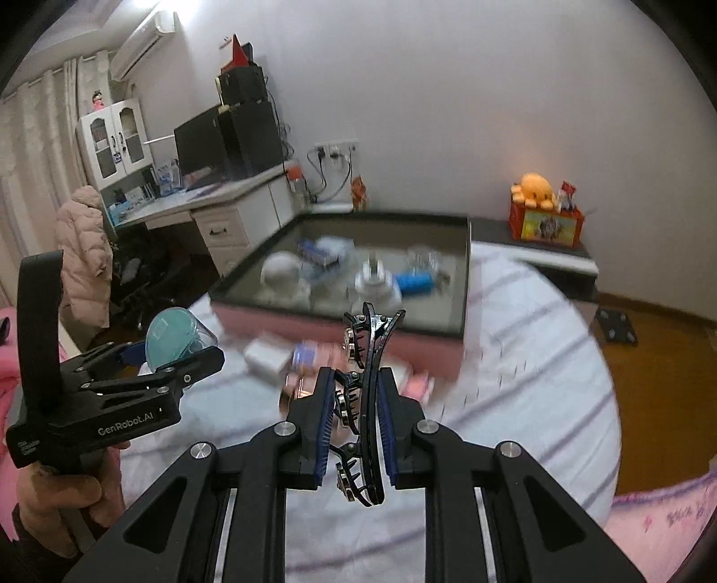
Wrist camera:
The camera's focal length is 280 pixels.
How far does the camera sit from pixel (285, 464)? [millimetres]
approximately 65 mm
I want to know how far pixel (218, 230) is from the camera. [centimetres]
approximately 112.8 cm
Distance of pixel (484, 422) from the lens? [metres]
approximately 0.189 m
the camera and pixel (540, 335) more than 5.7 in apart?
yes
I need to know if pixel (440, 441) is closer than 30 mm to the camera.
no
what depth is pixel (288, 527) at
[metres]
approximately 0.146 m
